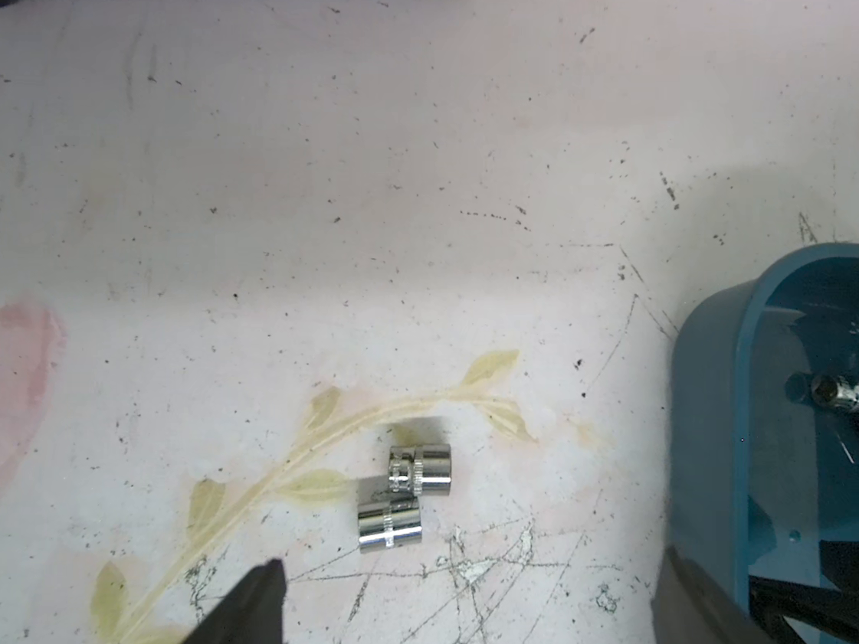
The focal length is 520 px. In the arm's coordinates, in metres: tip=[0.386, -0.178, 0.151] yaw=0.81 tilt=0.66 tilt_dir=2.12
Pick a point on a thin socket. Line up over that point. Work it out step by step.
Thin socket: at (419, 472)
Going straight down, the gripper lands at: (416, 485)
Offset right in the picture ≈ 0.001 m
Offset up in the picture ≈ 0.005 m
Picture right, in the arm's axes = (cos(yaw), sin(yaw)) = (cos(0.81), sin(0.81)) = (0.689, 0.724)
Picture up, in the arm's axes = (-sin(yaw), cos(yaw)) = (-0.724, 0.689)
Move = offset right * picture right + offset up * picture up = 0.001 * (0.689, 0.724) + 0.005 * (-0.724, 0.689) = (-0.003, 0.004) m
Goal = tip + move = (0.386, -0.178) + (-0.003, 0.004) = (0.383, -0.174) m
Distance to move = sqrt((-0.003)^2 + 0.004^2) = 0.005 m
Lined up before moving (within 0.02 m)? 0.005 < 0.02, so yes
